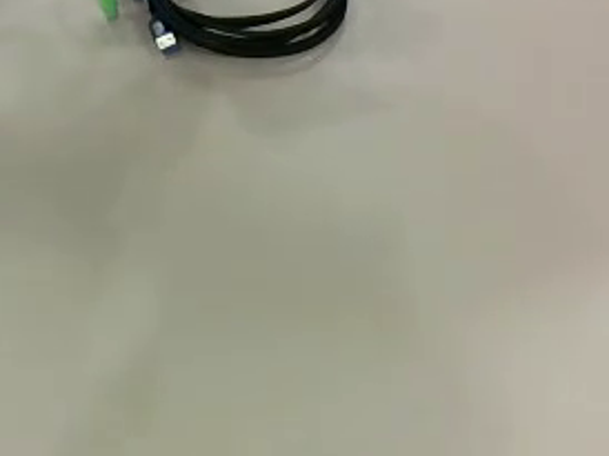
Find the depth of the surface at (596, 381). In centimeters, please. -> About 41.0 centimeters
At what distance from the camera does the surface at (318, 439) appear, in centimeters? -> About 37.2 centimeters
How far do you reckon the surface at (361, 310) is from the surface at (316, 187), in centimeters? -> About 8.4 centimeters
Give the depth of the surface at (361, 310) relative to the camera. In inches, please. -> About 16.5 inches
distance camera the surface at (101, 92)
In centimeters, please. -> About 49.8 centimeters
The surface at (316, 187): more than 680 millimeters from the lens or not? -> No
